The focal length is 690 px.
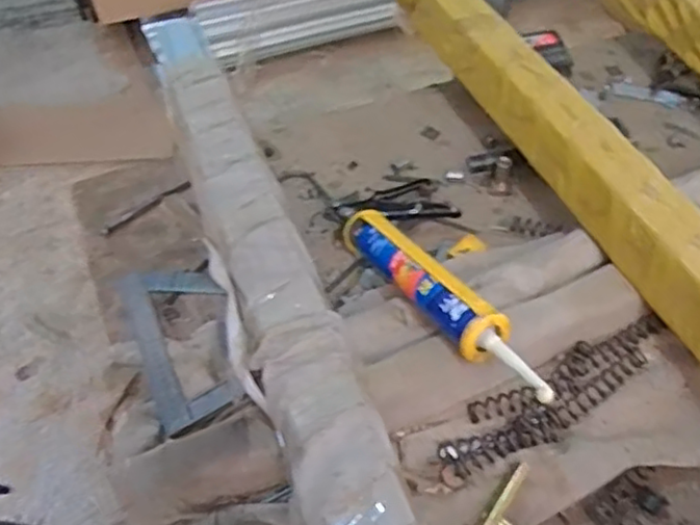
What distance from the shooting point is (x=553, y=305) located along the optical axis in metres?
0.713

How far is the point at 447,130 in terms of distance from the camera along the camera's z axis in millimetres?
1004

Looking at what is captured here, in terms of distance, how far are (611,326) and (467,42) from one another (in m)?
0.439

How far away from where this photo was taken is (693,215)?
681mm

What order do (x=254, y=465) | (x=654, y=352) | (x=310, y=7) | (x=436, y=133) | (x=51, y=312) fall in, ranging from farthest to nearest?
(x=310, y=7) → (x=51, y=312) → (x=436, y=133) → (x=654, y=352) → (x=254, y=465)

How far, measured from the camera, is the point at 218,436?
645 millimetres

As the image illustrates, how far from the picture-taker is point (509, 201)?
91.6 centimetres

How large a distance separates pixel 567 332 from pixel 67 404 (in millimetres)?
1434

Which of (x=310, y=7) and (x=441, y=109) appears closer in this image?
(x=441, y=109)

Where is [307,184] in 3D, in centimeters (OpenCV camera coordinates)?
(-5.7, -10.7, 96.0)

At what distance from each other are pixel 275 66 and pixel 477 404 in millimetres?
2134

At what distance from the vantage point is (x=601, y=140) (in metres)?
0.777

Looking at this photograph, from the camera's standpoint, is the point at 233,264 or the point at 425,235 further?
the point at 425,235

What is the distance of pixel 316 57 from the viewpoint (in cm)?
262.2

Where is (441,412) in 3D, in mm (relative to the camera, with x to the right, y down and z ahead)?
(92, 151, 688)

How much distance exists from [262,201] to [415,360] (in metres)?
0.229

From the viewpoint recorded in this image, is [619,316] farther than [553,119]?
No

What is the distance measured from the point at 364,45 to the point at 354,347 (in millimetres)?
2144

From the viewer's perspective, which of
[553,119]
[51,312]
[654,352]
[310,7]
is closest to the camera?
[654,352]

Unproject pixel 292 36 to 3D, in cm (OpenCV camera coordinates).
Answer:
(-20.2, -81.4, 254.1)

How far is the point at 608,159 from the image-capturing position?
759 millimetres

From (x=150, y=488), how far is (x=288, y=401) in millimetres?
157

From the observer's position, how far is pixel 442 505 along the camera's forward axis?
649 millimetres
